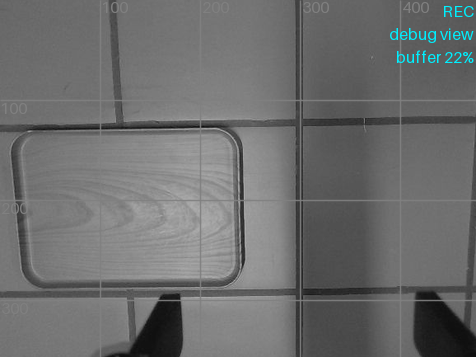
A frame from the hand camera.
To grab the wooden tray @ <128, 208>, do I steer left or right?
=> left
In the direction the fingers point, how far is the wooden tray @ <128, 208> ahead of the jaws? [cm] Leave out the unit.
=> 36.5
